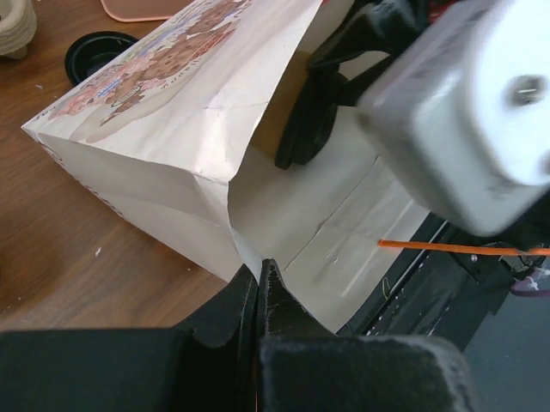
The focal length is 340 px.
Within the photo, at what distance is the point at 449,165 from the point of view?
6.7 cm

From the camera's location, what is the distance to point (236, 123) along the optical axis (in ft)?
0.313

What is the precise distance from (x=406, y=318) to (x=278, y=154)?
29.3 cm

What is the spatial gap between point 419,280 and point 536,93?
40.4 centimetres

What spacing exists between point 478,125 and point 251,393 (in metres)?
0.071

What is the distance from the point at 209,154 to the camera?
0.307 ft

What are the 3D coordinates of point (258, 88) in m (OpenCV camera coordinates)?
(-0.007, -0.035, 0.098)

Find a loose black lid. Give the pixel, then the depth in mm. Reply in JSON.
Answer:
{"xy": [94, 51], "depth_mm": 353}

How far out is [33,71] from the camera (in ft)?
1.121

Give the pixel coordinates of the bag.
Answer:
(172, 129)

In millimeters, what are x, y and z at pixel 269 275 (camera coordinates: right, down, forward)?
(-4, 23, 117)

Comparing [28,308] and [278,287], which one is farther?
[28,308]

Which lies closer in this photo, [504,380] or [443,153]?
[443,153]

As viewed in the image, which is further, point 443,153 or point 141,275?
point 141,275

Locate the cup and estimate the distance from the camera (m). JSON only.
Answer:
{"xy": [278, 112], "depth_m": 0.216}

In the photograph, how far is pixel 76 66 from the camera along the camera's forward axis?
0.337 meters

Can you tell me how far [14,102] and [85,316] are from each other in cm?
22.4

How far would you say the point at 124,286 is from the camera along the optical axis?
32.5 centimetres

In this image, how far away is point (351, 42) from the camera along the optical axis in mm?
157

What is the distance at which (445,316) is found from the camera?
42.1 centimetres
